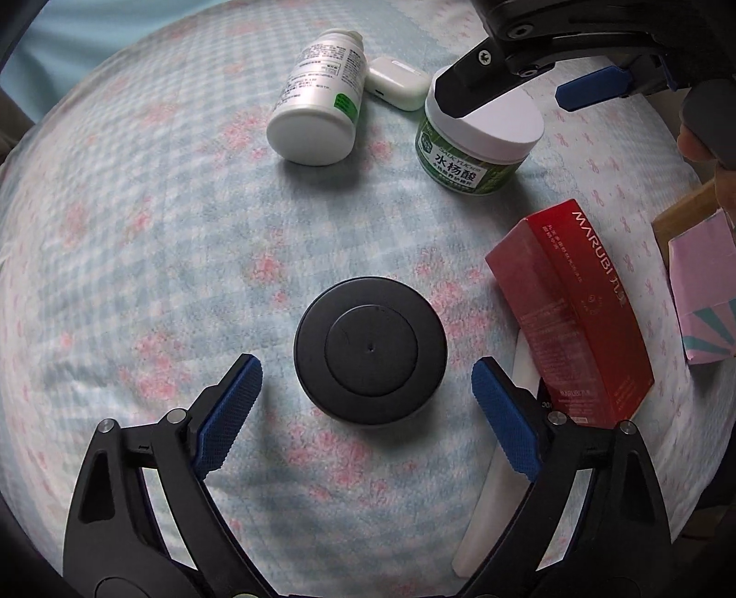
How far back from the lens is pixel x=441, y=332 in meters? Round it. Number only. 0.09
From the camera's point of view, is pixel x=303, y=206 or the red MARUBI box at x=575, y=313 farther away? pixel x=303, y=206
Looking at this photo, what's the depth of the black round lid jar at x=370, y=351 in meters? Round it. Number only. 0.09
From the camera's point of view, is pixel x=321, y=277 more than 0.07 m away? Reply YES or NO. YES
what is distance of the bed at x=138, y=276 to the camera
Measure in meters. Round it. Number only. 0.13
